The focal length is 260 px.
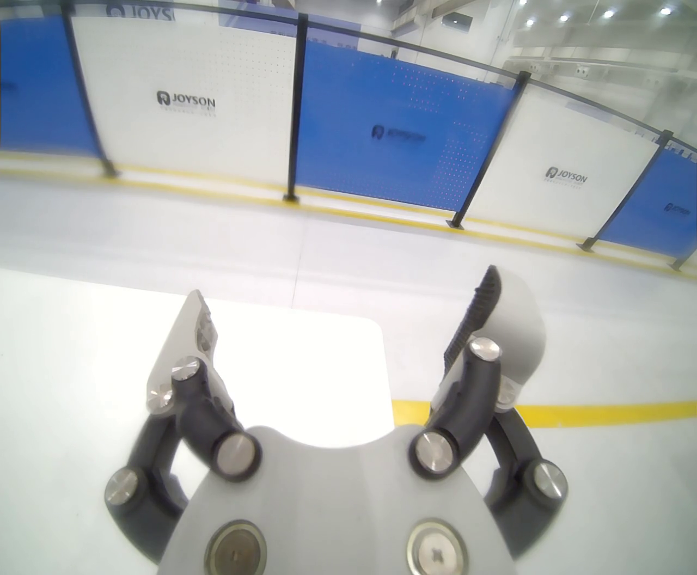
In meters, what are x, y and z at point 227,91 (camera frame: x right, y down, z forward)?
(-0.745, -1.192, 1.640)

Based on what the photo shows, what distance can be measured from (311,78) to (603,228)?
9.325 ft

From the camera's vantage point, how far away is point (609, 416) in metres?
1.131

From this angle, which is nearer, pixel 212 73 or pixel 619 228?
pixel 212 73

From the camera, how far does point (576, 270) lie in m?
2.003

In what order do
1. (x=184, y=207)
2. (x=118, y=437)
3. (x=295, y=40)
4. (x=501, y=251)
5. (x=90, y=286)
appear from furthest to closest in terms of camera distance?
(x=501, y=251), (x=184, y=207), (x=295, y=40), (x=90, y=286), (x=118, y=437)

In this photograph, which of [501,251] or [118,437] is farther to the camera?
[501,251]

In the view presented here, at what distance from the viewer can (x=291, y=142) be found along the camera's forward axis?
6.059 ft

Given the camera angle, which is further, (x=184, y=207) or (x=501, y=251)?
(x=501, y=251)

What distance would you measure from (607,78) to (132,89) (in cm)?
343.6

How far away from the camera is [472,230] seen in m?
2.169

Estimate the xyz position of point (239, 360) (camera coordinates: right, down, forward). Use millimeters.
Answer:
(-156, 127, 390)

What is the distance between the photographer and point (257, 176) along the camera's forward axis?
2.020 metres

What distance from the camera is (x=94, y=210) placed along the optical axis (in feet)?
5.264

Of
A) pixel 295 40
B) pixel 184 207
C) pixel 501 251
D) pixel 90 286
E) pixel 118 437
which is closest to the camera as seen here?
pixel 118 437

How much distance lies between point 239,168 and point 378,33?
1277 millimetres

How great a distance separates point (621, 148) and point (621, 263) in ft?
3.367

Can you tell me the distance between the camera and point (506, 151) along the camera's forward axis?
6.217ft

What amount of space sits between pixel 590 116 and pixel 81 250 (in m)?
3.368

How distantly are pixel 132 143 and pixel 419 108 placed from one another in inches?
81.62

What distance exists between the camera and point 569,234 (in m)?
2.368

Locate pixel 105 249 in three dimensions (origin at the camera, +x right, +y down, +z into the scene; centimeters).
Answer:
(-130.6, -14.7, 138.6)

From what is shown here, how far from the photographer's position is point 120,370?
348mm
